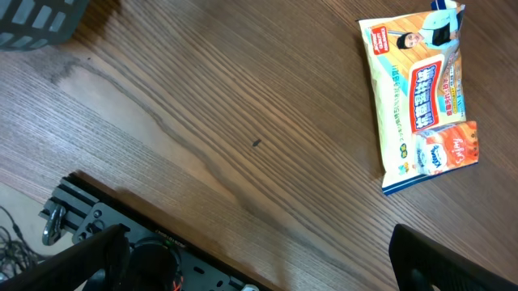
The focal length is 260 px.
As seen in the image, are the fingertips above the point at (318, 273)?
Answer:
Yes.
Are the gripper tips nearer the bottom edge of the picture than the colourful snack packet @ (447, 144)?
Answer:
Yes.
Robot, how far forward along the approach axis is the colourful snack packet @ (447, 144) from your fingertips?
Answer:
That'd be 0.213 metres.
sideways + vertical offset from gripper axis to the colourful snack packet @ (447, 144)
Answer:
It's 0.226 metres to the right and 0.064 metres down in the gripper's frame.
